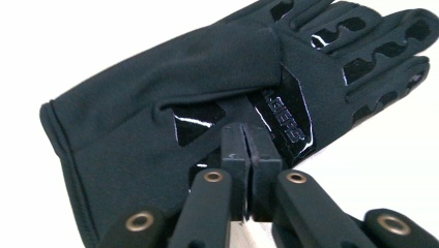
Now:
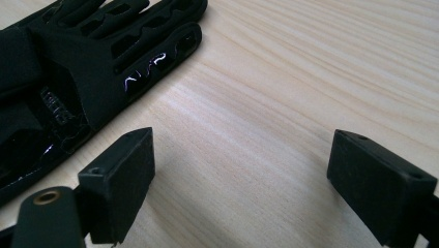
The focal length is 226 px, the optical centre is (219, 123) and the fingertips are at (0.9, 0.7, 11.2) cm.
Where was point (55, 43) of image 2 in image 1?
[289, 48]
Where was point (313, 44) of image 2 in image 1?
out of view
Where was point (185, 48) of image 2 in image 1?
[411, 86]
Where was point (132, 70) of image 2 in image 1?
[362, 103]
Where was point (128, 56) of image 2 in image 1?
[360, 84]
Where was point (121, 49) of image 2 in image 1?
[352, 73]
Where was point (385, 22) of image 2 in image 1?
out of view
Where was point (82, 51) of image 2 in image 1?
[314, 64]
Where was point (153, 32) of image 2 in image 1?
[387, 63]
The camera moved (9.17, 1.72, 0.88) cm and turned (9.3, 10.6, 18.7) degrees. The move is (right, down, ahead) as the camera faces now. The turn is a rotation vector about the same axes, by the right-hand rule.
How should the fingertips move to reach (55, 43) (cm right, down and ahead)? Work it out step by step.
In image 1: (289, 48)
Lens distortion: small
Without the rotation = (289, 48) rotated by (-9.3, -10.6, -18.7) degrees = (224, 78)
Parallax in x = 224 - 55 = 169 px
Pixels from centre = 224 - 219 = 5 px
Depth = (focal length * move right - pixels from centre * move ahead) / parallax = (226 * 9.17 - 5 * 0.88) / 169 = (2072.42 - 4.4) / 169 = 2068.02 / 169 = 12.2 cm
Right of the camera = (x - centre x) * depth / focal length = (55 - 219) * 12.2 / 226 = -8.9 cm
Down from the camera = (y - centre y) * depth / focal length = (43 - 123) * 12.2 / 226 = -4.3 cm
From the fingertips = (right, down, depth) - fingertips = (-8.9, -4.3, 12.2) - (0.9, 0.7, 11.2) = (-9.8, -5.0, 1.0) cm
Would closing now pinch that exact spot? no
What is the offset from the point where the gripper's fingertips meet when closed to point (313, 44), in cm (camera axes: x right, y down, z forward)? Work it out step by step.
In image 1: out of view, so can't triangulate
Estimated depth ~ 14.3 cm
Right of the camera = (x - centre x) * depth / focal length = (313 - 219) * 14.3 / 226 = 5.9 cm
Down from the camera = (y - centre y) * depth / focal length = (44 - 123) * 14.3 / 226 = -5.0 cm
From the fingertips = (right, down, depth) - fingertips = (5.9, -5.0, 14.3) - (0.9, 0.7, 11.2) = (5.0, -5.7, 3.1) cm
Would closing now pinch that exact spot? no
